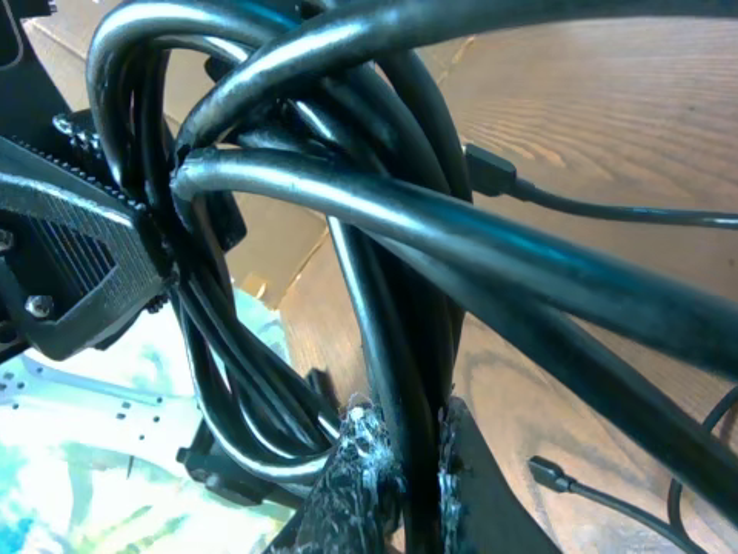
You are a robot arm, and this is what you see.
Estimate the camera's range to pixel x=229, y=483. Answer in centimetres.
44.4 centimetres.
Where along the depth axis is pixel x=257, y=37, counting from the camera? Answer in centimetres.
7.4 centimetres.
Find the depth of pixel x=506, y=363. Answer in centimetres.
44.1 centimetres.
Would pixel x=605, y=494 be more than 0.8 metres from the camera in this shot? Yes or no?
No.
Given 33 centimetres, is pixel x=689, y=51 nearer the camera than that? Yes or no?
No.
